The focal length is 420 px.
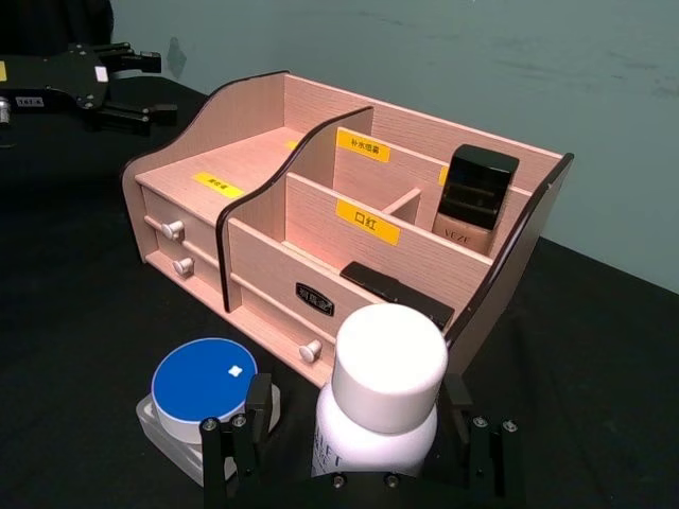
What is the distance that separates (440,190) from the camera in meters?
0.301

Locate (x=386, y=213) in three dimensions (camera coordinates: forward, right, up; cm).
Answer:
(28.0, 3.3, 2.7)

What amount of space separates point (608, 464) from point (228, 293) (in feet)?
0.892

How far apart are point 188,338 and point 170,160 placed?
15.0 cm

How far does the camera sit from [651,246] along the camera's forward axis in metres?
0.408

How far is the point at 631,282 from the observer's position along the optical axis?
0.400 metres

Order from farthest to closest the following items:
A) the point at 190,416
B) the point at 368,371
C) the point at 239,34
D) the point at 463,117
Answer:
the point at 239,34
the point at 463,117
the point at 190,416
the point at 368,371

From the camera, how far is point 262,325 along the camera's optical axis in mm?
315

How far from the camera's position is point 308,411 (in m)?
0.267

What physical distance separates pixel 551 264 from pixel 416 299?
0.731 feet

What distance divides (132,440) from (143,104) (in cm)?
63.3

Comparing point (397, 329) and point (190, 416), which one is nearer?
point (397, 329)

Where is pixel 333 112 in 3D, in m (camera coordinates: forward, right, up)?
(0.393, -0.003, 0.134)

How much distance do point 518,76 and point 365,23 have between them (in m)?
0.201

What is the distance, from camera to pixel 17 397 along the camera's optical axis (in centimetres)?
26.0

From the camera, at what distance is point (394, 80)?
0.517 m

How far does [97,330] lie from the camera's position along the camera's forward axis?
12.10 inches

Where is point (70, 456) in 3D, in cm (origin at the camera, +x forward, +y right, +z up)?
(23.4, -15.0, -11.4)

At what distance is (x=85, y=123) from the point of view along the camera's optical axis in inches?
13.67

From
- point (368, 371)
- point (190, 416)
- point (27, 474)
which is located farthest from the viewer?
point (27, 474)

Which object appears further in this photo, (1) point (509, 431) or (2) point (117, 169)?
(2) point (117, 169)

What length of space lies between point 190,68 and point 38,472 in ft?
2.427
